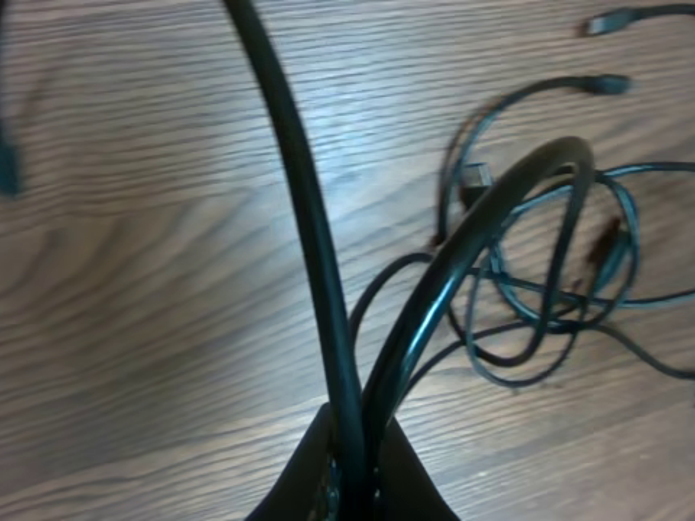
Out of the point at (x=31, y=22) and the point at (x=453, y=311), which is closer in? Reply in plain English. The point at (x=31, y=22) is in front.
Can you tell how far the point at (x=178, y=291) is from the camera? Reply in plain English. 241 millimeters, roughly.
Let me check the distance from the point at (x=22, y=149) to the point at (x=178, y=291). Reply in plain English. The distance is about 94 millimeters.
What's the range from the camera to the point at (x=51, y=479)? Reply in plain English. It's about 242 millimeters away.
